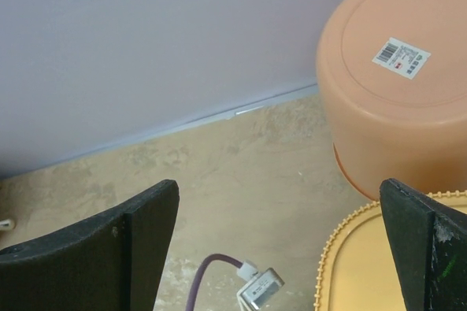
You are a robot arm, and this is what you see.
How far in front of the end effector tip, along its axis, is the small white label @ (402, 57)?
18.0 cm

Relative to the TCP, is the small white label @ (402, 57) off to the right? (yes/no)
yes

